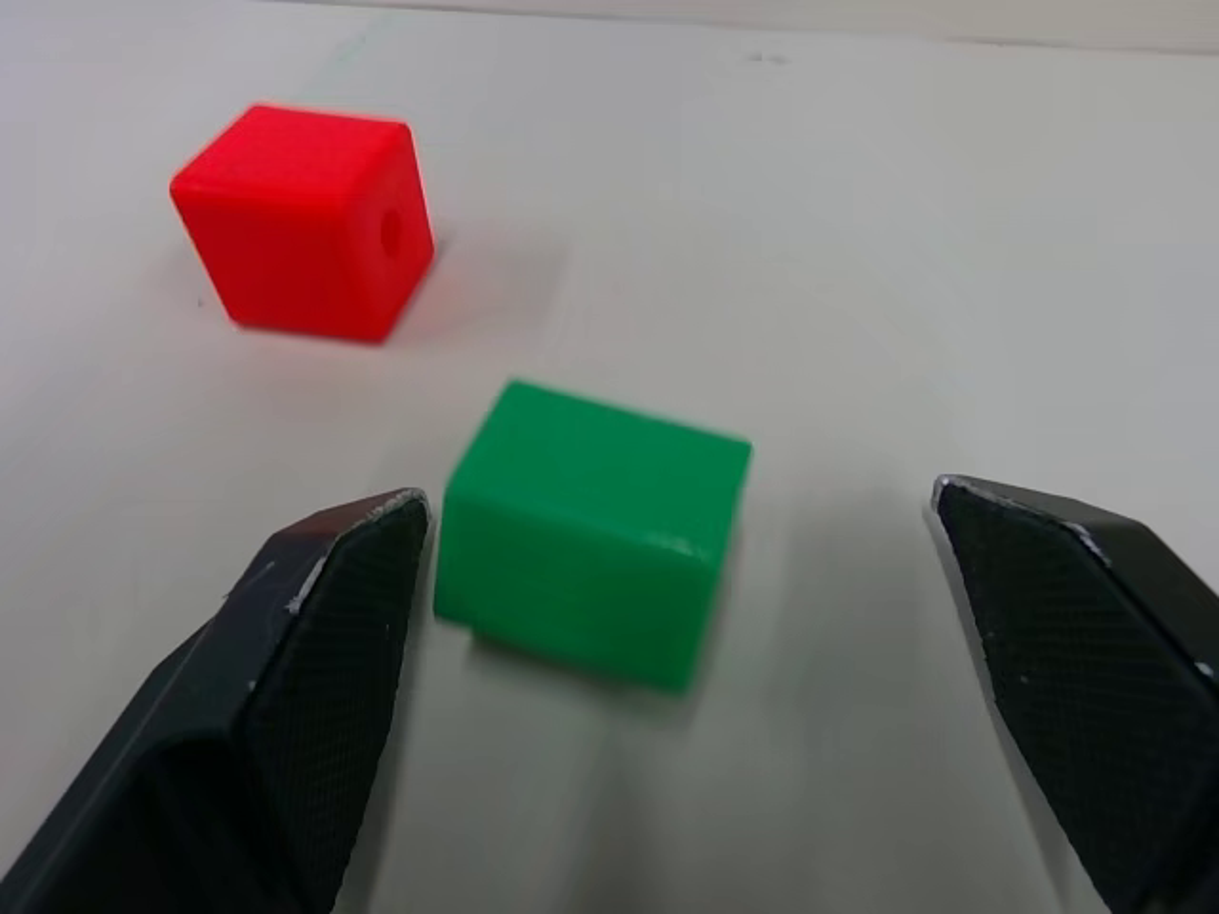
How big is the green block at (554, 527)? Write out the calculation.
Physical size ≈ 3.2 cm
Endpoints: (445, 498), (723, 572)
Size in pixels = √((723 - 445)² + (572 - 498)²) = 288 px
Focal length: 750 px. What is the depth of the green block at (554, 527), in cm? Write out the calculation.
Distance = focal length × physical size / size in pixels = 750 × 3.2 / 288 = 8.3 cm
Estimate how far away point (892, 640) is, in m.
0.096
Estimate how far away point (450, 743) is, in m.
0.088
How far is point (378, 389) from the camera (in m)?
0.127
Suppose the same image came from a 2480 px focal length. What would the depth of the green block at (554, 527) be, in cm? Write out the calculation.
Distance = focal length × physical size / size in pixels = 2480 × 3.2 / 288 = 27.6 cm
